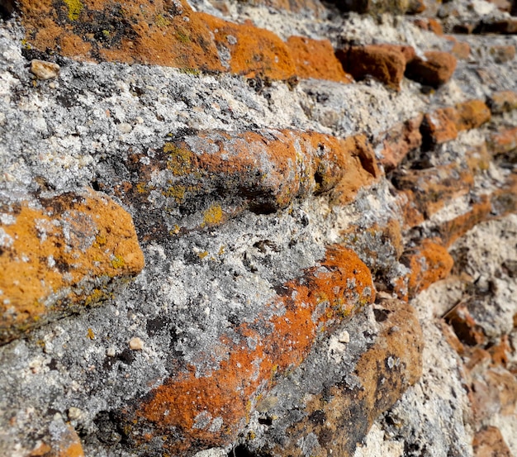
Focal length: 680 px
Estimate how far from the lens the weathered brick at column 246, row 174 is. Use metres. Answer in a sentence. In this image, the depth of the weathered brick at column 246, row 174 is roughly 0.503 m.
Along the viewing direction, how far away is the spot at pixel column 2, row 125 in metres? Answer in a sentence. The camera is separated from the spot at pixel column 2, row 125 by 0.429 m.
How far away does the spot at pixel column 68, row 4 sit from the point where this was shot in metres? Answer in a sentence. The camera is separated from the spot at pixel column 68, row 4 by 0.478 m.
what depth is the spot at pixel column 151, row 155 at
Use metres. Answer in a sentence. The camera sees the spot at pixel column 151, row 155 at a depth of 0.471 m.
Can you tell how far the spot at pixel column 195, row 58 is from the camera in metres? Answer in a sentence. The picture puts the spot at pixel column 195, row 58 at a depth of 0.551 m.
